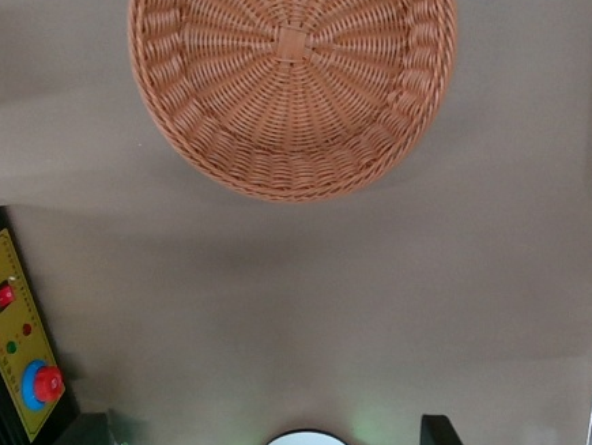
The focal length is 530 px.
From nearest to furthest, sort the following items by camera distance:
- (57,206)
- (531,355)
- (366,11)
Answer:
1. (366,11)
2. (57,206)
3. (531,355)

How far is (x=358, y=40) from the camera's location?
0.518m

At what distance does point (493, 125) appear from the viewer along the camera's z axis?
55.7cm

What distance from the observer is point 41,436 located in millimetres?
626

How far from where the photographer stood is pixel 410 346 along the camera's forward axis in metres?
0.663

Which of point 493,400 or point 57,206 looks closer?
point 57,206

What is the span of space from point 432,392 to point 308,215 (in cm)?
30.2

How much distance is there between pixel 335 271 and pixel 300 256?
4.6 centimetres

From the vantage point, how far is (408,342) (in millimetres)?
661

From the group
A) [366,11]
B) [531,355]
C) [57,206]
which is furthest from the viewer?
[531,355]

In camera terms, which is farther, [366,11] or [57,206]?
[57,206]

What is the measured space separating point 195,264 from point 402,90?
30.6cm

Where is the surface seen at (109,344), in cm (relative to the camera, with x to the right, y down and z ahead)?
(-24.0, 15.8, 67.6)

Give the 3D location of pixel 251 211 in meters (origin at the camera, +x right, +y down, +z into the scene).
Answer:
(-0.050, -0.012, 0.602)

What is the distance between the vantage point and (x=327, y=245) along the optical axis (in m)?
0.615

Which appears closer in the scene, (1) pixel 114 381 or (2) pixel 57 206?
(2) pixel 57 206

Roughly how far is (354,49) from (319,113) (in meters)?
0.070

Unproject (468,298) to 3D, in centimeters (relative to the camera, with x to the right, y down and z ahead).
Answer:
(21.1, 9.3, 63.5)

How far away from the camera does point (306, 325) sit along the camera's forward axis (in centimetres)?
65.6

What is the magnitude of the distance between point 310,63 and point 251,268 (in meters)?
0.244

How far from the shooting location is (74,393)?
0.707 m

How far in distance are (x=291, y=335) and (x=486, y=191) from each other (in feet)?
0.955

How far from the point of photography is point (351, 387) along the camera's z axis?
0.690 metres
